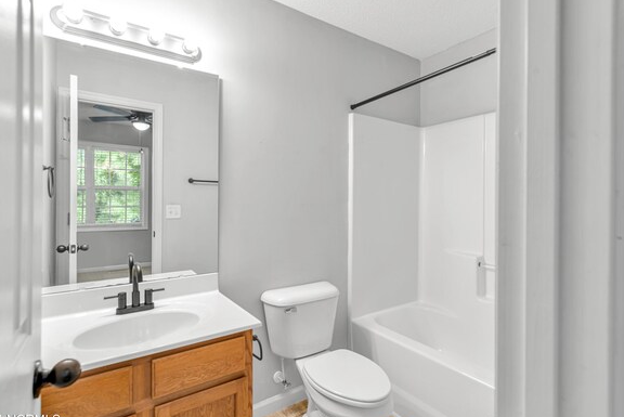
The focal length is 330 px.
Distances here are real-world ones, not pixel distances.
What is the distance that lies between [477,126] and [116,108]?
88.5 inches

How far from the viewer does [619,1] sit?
32cm

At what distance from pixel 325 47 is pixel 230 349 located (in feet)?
6.36

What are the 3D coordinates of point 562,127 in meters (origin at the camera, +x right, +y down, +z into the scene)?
(0.26, -0.08, 0.34)

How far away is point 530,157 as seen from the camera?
365 mm

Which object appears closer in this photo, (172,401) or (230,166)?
(172,401)

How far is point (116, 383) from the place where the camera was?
112 centimetres

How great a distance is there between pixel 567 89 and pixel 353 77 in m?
2.20

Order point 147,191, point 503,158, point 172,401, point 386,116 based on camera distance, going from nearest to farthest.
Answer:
point 503,158
point 172,401
point 147,191
point 386,116

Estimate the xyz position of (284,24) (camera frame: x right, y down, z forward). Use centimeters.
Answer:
(-17, -115, 206)

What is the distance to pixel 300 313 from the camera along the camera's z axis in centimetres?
195

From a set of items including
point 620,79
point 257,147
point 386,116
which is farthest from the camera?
point 386,116

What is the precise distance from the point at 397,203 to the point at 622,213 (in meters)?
2.29

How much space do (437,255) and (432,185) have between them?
21.9 inches

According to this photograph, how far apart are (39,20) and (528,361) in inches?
43.8

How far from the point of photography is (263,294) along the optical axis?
1977 mm

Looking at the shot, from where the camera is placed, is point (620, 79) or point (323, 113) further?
point (323, 113)

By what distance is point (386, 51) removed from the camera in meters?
2.58

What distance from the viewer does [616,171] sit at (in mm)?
319

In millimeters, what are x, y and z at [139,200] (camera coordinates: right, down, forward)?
(-855, -38, 1635)

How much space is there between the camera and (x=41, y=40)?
0.77m

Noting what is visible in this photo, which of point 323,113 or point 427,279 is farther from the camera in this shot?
point 427,279

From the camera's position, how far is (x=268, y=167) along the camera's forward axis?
6.62ft
